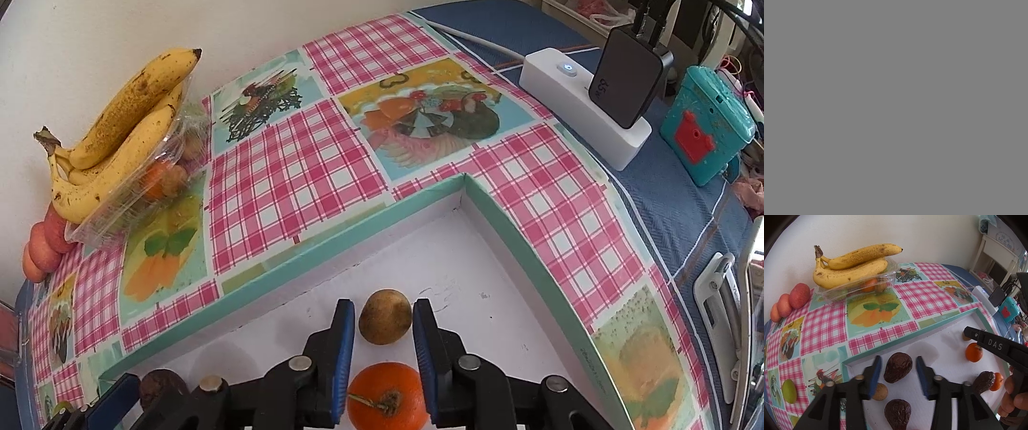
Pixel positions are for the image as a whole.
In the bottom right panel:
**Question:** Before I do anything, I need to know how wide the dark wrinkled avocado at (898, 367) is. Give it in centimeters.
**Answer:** 3.1 cm

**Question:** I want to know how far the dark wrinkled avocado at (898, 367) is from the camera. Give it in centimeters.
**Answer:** 11.2 cm

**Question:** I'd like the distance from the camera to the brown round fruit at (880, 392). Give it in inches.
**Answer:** 4.2 in

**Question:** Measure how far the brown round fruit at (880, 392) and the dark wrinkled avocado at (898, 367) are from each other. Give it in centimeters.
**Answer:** 3.9 cm

